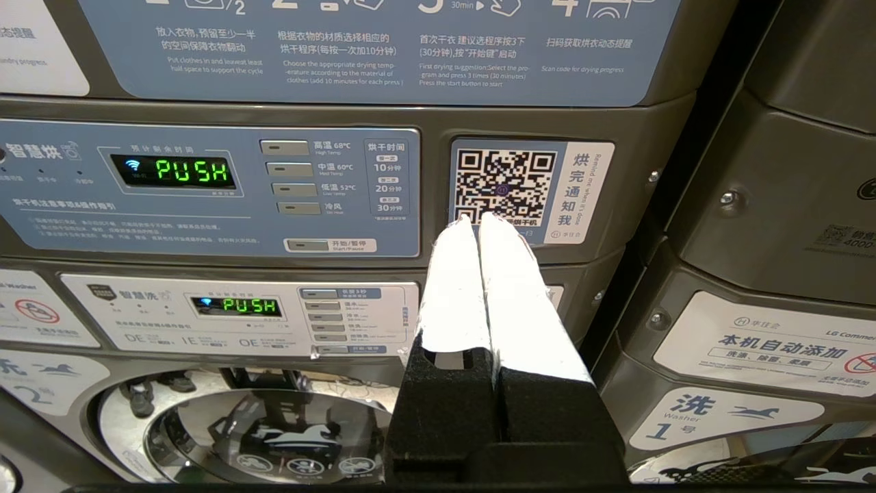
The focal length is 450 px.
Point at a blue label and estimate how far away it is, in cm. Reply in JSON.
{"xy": [402, 52], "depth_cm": 22.4}
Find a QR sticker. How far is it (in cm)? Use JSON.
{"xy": [503, 175], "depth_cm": 28.6}
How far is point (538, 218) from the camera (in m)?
0.312
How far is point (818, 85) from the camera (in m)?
0.240
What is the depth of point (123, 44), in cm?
21.7
